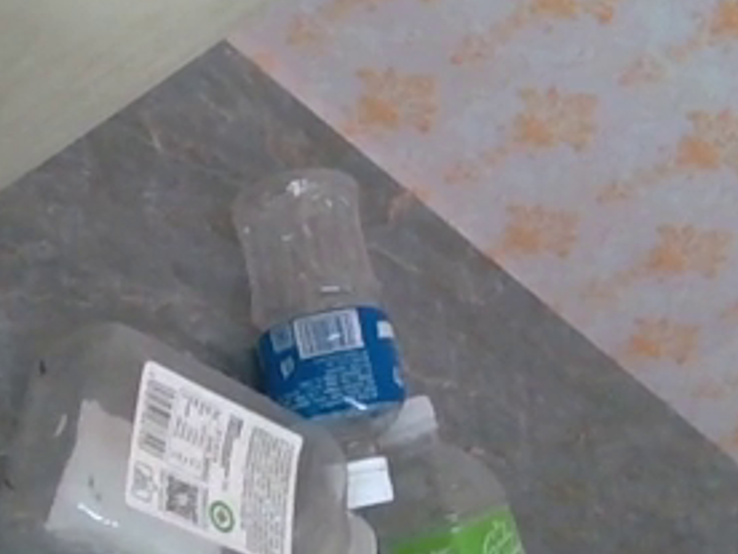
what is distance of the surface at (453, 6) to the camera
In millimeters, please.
587 mm
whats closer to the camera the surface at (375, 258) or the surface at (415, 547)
the surface at (415, 547)
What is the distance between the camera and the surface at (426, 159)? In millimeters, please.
674 mm
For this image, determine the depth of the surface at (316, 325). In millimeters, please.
484 mm
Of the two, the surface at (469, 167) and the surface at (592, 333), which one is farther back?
the surface at (592, 333)
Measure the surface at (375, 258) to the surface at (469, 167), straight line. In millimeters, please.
94 mm
